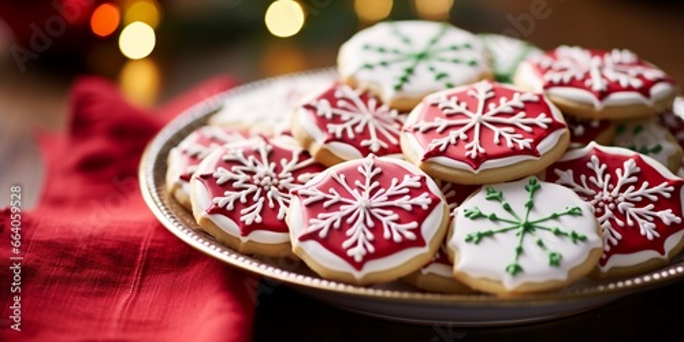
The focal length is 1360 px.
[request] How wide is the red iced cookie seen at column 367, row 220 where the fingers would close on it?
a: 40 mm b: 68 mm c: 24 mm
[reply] b
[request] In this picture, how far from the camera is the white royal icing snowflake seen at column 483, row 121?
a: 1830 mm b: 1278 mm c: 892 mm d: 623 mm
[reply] d
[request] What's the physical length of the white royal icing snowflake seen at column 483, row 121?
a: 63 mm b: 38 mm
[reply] a
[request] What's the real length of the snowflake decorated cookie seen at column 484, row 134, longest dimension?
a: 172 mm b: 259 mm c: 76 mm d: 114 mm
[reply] c
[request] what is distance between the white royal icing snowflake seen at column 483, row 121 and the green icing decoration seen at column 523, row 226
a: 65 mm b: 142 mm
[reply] a
